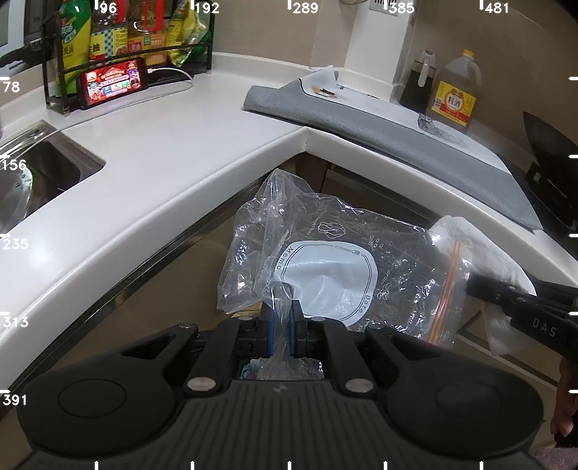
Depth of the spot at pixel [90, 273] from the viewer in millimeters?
Approximately 153 mm.
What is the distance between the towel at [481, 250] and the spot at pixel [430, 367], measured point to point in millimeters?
I get 180 mm.
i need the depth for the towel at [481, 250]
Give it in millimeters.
The depth is 185 mm.
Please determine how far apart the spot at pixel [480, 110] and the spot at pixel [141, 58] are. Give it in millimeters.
~959 mm
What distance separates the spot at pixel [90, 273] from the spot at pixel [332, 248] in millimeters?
I'd say 174 mm.
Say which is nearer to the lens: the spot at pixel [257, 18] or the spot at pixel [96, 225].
The spot at pixel [96, 225] sits closer.
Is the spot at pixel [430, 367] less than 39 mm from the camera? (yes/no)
no
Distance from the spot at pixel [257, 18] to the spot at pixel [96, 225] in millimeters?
615 mm
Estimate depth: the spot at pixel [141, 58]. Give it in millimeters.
Its depth is about 419 mm.
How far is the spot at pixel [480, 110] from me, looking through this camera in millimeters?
About 608 mm from the camera.
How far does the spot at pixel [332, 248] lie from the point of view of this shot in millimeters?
I'd estimate 182 mm.
